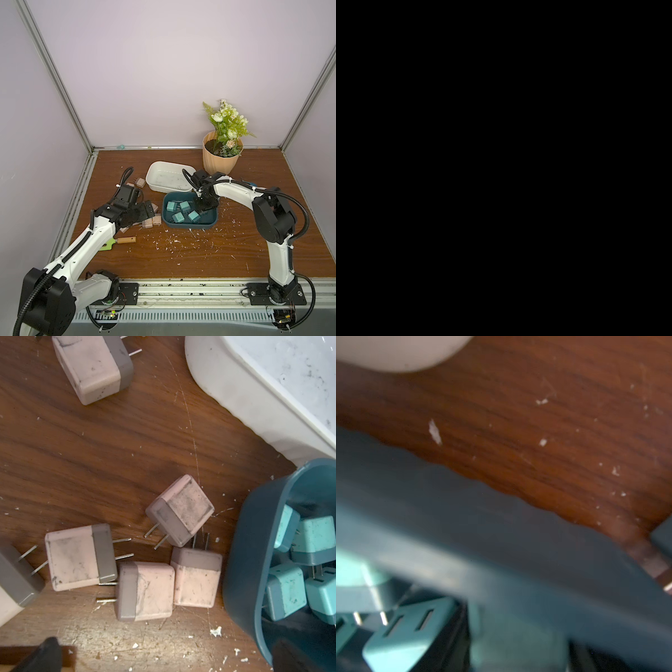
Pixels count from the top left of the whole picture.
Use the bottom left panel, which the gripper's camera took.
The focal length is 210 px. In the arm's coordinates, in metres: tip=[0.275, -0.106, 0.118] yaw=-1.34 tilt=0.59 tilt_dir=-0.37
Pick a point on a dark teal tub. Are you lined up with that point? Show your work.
Dark teal tub: pixel (240, 545)
Going straight down, the gripper lands at: (129, 587)
Gap right in the image ~ 0.096 m
Gap up in the image ~ 0.028 m
Image right, in the arm's axes = (cos(yaw), sin(yaw)) = (cos(-1.34), sin(-1.34)) = (0.229, -0.973)
Image up, in the arm's axes = (-sin(yaw), cos(yaw)) = (0.973, 0.229)
Move = gap right * image right + gap up * image up = 0.096 * (0.229, -0.973) + 0.028 * (0.973, 0.229) = (0.049, -0.087) m
New position = tip + move = (0.275, -0.106) + (0.049, -0.087) = (0.324, -0.193) m
Length of the move = sqrt(0.049**2 + (-0.087)**2) = 0.100 m
Lined up (within 0.02 m)? 0.100 >= 0.02, so no
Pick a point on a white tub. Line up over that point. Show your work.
White tub: pixel (238, 389)
Going straight down, the gripper lands at: (129, 587)
Gap right in the image ~ 0.084 m
Gap up in the image ~ 0.147 m
Image right, in the arm's axes = (cos(yaw), sin(yaw)) = (cos(-1.34), sin(-1.34)) = (0.229, -0.973)
Image up, in the arm's axes = (-sin(yaw), cos(yaw)) = (0.973, 0.229)
Move = gap right * image right + gap up * image up = 0.084 * (0.229, -0.973) + 0.147 * (0.973, 0.229) = (0.162, -0.048) m
New position = tip + move = (0.275, -0.106) + (0.162, -0.048) = (0.437, -0.154) m
Length of the move = sqrt(0.162**2 + (-0.048)**2) = 0.169 m
Lined up already (within 0.02 m)? 0.169 >= 0.02, so no
